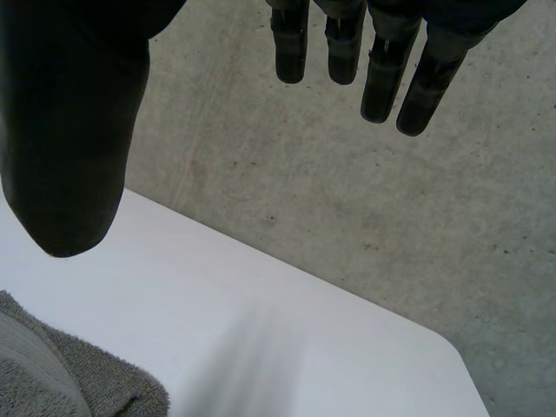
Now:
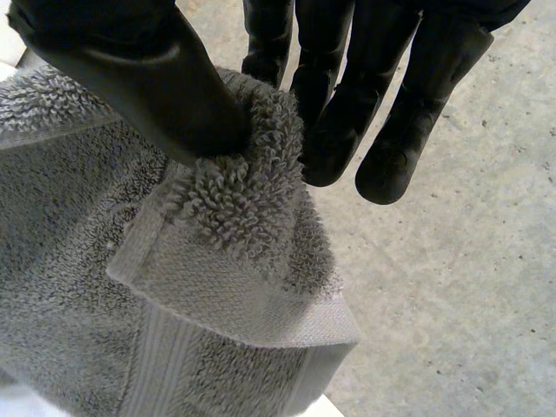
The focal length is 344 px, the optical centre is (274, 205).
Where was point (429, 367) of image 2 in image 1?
[495, 251]
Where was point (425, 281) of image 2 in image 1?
[465, 169]
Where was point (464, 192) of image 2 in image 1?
[477, 62]
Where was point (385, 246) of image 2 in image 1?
[413, 149]
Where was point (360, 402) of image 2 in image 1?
[439, 309]
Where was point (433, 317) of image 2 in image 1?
[485, 201]
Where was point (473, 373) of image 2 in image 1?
[540, 240]
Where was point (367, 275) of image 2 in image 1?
[405, 185]
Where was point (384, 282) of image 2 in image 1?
[424, 186]
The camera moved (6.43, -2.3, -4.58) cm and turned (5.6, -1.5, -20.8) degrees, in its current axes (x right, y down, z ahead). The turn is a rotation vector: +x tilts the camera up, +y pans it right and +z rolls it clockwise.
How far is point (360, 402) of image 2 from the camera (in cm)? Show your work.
Same point in image 1: (439, 309)
Lens distortion: small
Without the rotation = (439, 309) rotated by (-5.6, 1.5, 20.8) degrees = (401, 405)
Parallax in x = 401 − 360 = 41 px
Pixels from centre = 401 − 274 = 127 px
Depth = (focal length × move right − pixels from centre × move ahead) ÷ parallax = (344 × 6.43 − 127 × (-4.58)) ÷ 41 = (2211.92 − (-581.66)) ÷ 41 = 2793.58 ÷ 41 = 68.1 cm
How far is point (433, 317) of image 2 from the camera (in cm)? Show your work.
Same point in image 1: (485, 201)
Lens distortion: small
Without the rotation = (485, 201) rotated by (-5.6, 1.5, 20.8) degrees = (482, 314)
Parallax in x = 482 − 433 = 49 px
Pixels from centre = 482 − 274 = 208 px
Depth = (focal length × move right − pixels from centre × move ahead) ÷ parallax = (344 × 6.43 − 208 × (-4.58)) ÷ 49 = (2211.92 − (-952.64)) ÷ 49 = 3164.56 ÷ 49 = 64.6 cm
